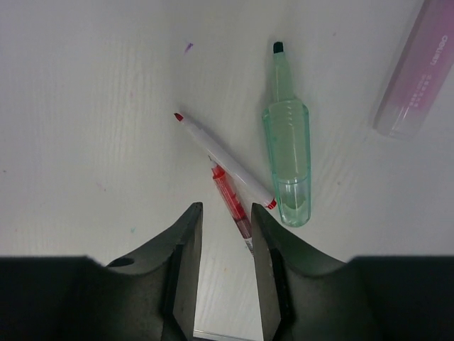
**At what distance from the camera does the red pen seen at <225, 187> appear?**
18.5 centimeters

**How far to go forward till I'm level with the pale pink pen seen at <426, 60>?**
5.9 centimeters

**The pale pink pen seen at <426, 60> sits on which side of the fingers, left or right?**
right

